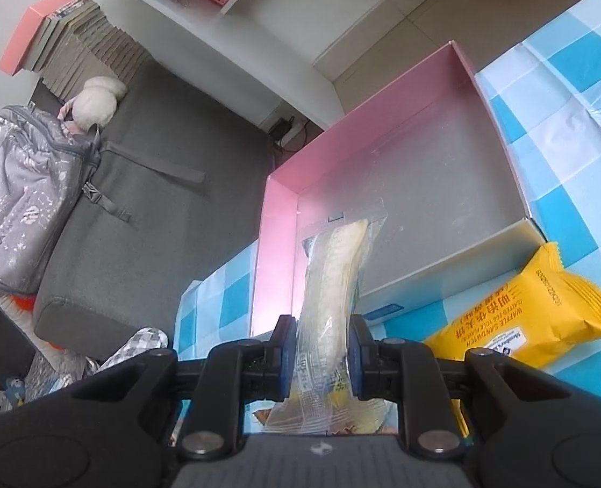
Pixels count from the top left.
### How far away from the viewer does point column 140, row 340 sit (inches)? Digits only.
21.6

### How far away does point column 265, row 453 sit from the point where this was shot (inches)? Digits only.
2.2

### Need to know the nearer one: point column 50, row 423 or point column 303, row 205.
point column 50, row 423

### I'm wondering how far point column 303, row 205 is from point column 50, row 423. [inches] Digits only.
15.9

